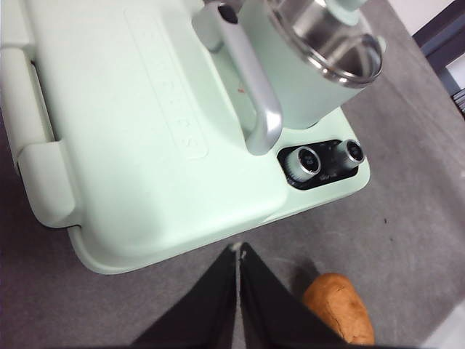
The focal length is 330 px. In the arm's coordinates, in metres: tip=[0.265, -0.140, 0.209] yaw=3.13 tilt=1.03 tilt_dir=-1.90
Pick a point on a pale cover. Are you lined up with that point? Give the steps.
Pale cover: at (131, 131)
Going straight down, the gripper lands at: (130, 331)
Error right in the image: about -0.041 m
Error up in the image: about 0.111 m
Image right, in the arm's axes = (cos(yaw), sin(yaw)) = (cos(3.13), sin(3.13)) = (-1.000, 0.012)
Image up, in the arm's axes = (-sin(yaw), cos(yaw)) = (-0.012, -1.000)
Move = error right * image right + error up * image up = -0.041 * (-1.000, 0.012) + 0.111 * (-0.012, -1.000) = (0.040, -0.111) m
Goal = tip + move = (0.265, -0.140) + (0.040, -0.111) = (0.305, -0.251) m
Length of the move = sqrt(0.040^2 + (-0.111)^2) = 0.118 m
Lined up (within 0.02 m)? 0.118 >= 0.02, so no
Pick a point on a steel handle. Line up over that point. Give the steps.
Steel handle: at (251, 86)
Going straight down, the gripper lands at: (130, 331)
Error right in the image: about 0.037 m
Error up in the image: about 0.161 m
Image right, in the arm's axes = (cos(yaw), sin(yaw)) = (cos(3.13), sin(3.13)) = (-1.000, 0.012)
Image up, in the arm's axes = (-sin(yaw), cos(yaw)) = (-0.012, -1.000)
Move = error right * image right + error up * image up = 0.037 * (-1.000, 0.012) + 0.161 * (-0.012, -1.000) = (-0.039, -0.161) m
Goal = tip + move = (0.265, -0.140) + (-0.039, -0.161) = (0.226, -0.301) m
Length of the move = sqrt((-0.039)^2 + (-0.161)^2) = 0.166 m
Lined up already (within 0.02 m)? 0.166 >= 0.02, so no
